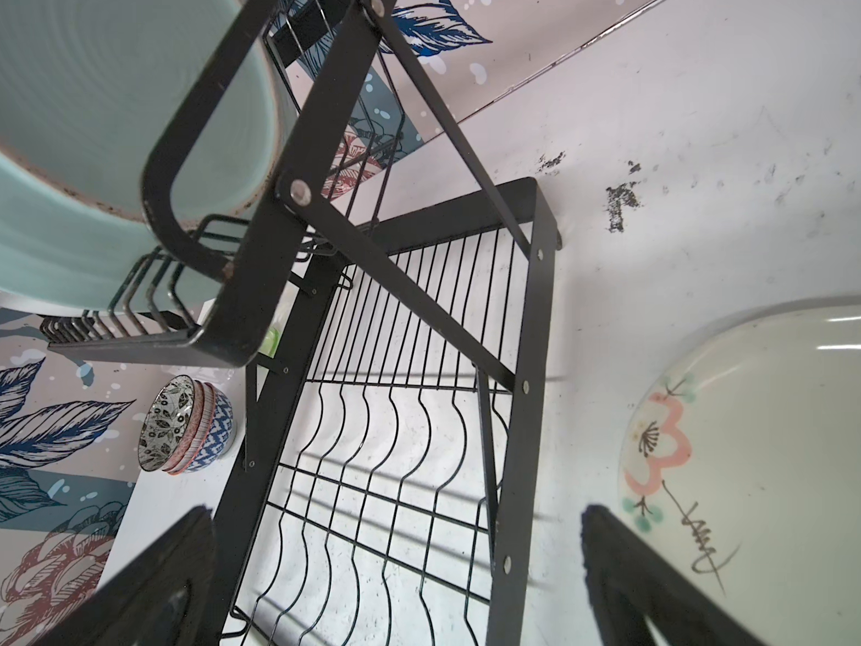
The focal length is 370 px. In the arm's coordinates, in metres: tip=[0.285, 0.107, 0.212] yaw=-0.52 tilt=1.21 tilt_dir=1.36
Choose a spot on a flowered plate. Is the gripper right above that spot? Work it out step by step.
Flowered plate: pixel (786, 444)
Where the gripper would land: (599, 567)
Offset right in the image ≈ 0.106 m
Offset up in the image ≈ 0.044 m
Image right, in the arm's axes = (cos(yaw), sin(yaw)) = (cos(-0.52), sin(-0.52)) = (0.868, -0.497)
Image up, in the arm's axes = (-sin(yaw), cos(yaw)) = (0.497, 0.868)
Move = offset right * image right + offset up * image up = 0.106 * (0.868, -0.497) + 0.044 * (0.497, 0.868) = (0.114, -0.014) m
Target = tip + move = (0.285, 0.107) + (0.114, -0.014) = (0.399, 0.093) m
Distance to move = sqrt(0.114^2 + (-0.014)^2) = 0.115 m
Lined up (within 0.02 m)? 0.115 >= 0.02, so no
